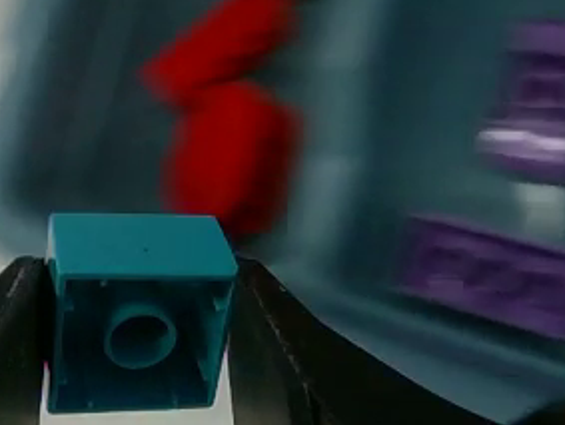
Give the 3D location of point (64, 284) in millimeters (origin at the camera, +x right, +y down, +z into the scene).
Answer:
(-34, 11, 121)

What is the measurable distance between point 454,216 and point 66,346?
0.223 m

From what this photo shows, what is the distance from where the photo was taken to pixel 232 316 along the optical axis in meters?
0.130

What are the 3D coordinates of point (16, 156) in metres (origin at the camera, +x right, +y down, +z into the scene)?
(-0.105, -0.022, 0.299)

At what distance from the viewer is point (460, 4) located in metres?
0.335

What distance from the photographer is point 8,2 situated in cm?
43.7

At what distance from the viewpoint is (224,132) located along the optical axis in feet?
1.059

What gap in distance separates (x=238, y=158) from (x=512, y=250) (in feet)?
0.355

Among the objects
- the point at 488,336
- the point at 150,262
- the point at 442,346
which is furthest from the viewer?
the point at 488,336

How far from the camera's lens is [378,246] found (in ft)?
1.056

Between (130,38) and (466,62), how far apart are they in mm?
136

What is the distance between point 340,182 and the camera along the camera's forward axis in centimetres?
31.4

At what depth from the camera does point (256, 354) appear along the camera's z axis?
10.7 cm

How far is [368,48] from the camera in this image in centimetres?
32.4

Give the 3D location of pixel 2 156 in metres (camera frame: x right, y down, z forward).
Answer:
(-0.109, -0.022, 0.297)

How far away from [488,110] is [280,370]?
0.841 ft

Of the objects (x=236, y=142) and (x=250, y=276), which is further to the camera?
(x=236, y=142)

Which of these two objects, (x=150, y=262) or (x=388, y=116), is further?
(x=388, y=116)

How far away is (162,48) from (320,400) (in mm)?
275

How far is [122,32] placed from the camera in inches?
12.48

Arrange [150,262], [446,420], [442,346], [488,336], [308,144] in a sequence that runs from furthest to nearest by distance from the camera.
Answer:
[308,144] > [488,336] > [442,346] > [150,262] > [446,420]
